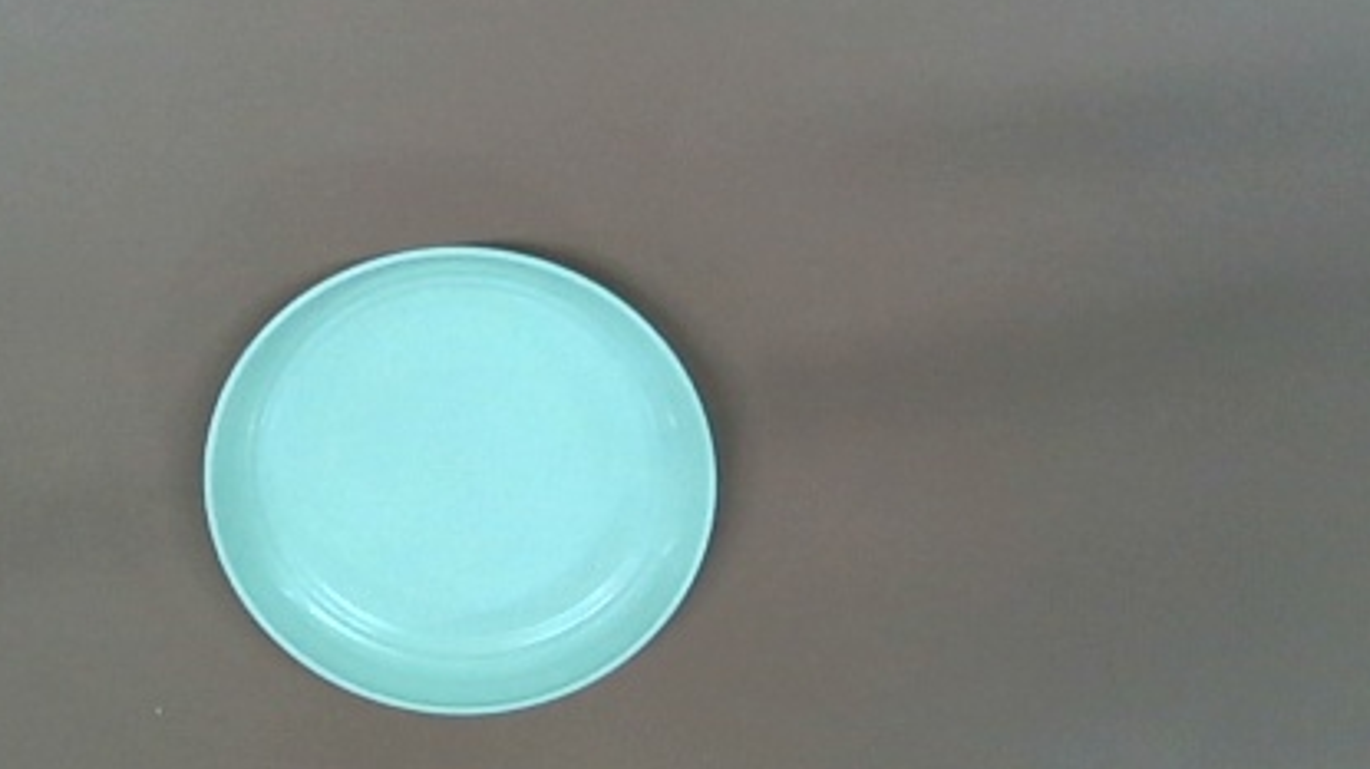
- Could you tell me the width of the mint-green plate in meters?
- About 0.199 metres.
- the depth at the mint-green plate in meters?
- About 0.519 metres.
